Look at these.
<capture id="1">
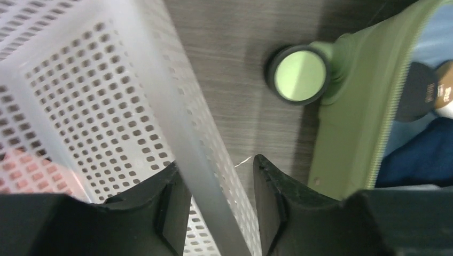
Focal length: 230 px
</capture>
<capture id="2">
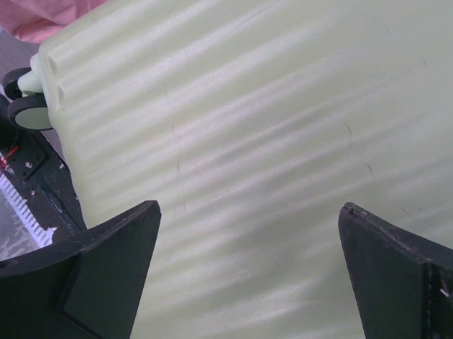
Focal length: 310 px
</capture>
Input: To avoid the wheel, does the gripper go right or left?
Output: right
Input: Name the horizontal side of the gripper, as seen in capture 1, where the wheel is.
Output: right
